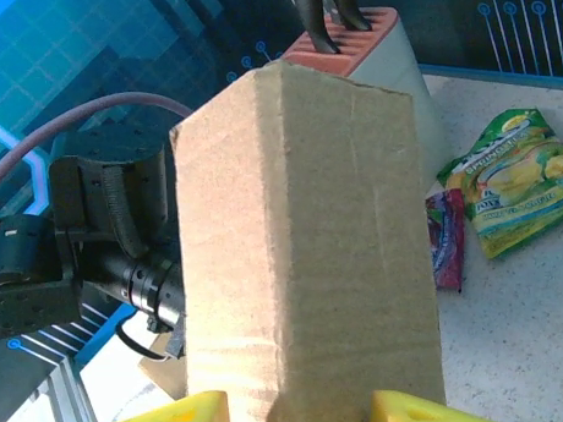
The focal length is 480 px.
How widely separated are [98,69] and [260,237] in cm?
69.5

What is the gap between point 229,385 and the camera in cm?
10.3

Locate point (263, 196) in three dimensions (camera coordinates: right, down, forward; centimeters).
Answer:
(-0.3, -0.3, 9.3)

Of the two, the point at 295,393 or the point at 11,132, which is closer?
the point at 295,393

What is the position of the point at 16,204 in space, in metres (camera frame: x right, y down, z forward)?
(-0.383, -0.008, 0.699)

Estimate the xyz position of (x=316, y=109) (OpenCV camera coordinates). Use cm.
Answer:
(0.7, -2.1, 10.0)

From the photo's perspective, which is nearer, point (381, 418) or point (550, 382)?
point (381, 418)

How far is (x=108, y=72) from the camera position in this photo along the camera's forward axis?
0.71 m

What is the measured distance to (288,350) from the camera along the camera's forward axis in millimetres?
89

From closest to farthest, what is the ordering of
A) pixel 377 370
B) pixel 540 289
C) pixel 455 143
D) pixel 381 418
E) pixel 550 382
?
pixel 381 418, pixel 377 370, pixel 550 382, pixel 540 289, pixel 455 143

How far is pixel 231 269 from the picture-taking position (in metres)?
0.10

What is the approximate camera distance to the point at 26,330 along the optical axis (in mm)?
317

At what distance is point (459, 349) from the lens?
1.442ft

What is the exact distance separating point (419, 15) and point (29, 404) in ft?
2.86

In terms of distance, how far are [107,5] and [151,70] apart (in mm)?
103

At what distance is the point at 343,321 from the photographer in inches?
3.76

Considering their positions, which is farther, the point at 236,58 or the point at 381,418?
the point at 236,58

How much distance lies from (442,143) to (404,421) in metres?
0.54

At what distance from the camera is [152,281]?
32.1 cm

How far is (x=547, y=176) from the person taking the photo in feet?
1.52

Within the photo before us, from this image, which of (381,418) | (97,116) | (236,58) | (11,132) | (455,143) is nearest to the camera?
(381,418)

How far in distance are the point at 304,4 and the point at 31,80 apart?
417 millimetres

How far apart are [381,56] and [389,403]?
1.459 ft
